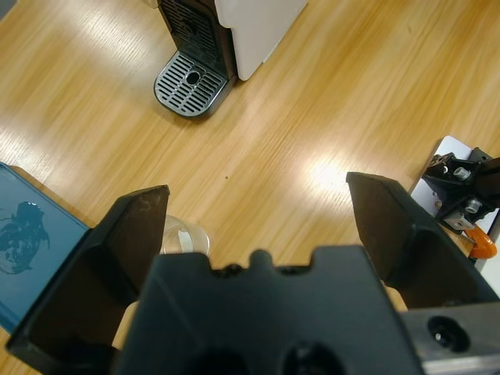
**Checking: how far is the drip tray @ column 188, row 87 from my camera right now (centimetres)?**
30.9 centimetres

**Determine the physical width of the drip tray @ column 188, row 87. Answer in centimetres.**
8.7 centimetres

